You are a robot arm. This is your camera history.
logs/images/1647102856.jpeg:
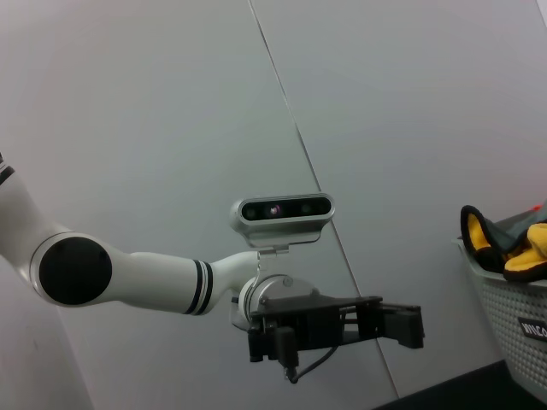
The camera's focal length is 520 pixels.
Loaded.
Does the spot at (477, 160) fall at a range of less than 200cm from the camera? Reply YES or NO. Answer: YES
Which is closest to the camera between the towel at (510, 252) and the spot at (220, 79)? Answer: the towel at (510, 252)
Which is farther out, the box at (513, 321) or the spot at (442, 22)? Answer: the spot at (442, 22)
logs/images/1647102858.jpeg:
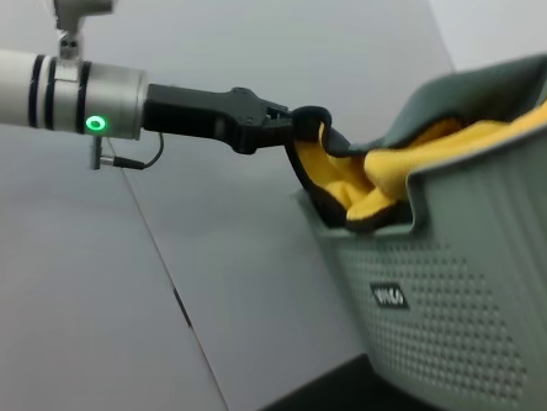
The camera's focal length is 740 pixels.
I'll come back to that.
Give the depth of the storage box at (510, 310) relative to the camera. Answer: about 44.2cm
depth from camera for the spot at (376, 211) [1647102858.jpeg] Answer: about 51.8cm
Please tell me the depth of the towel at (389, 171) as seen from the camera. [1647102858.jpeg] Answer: about 47.3cm
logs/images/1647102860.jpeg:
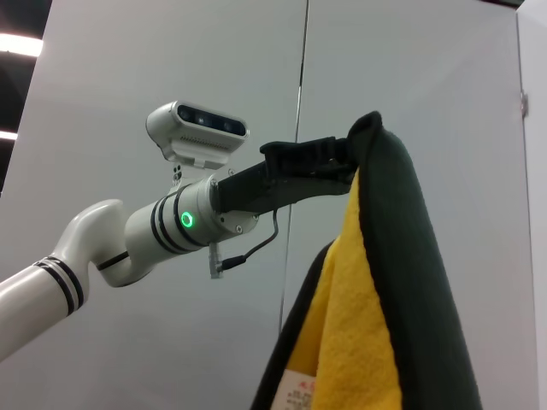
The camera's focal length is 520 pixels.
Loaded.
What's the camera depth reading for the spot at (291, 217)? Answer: about 82.2cm
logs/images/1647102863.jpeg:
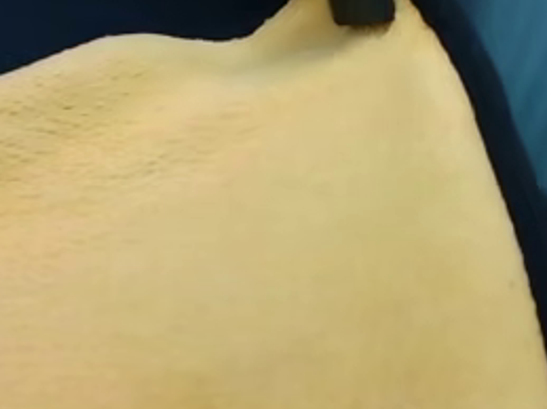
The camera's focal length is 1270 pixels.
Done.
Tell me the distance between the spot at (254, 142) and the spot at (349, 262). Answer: about 4.4cm
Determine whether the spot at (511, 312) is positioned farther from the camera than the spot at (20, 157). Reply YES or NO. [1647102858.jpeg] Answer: NO
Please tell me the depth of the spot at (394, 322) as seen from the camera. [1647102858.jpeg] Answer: about 59.0cm
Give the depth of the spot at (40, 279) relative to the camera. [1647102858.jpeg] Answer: about 74.5cm
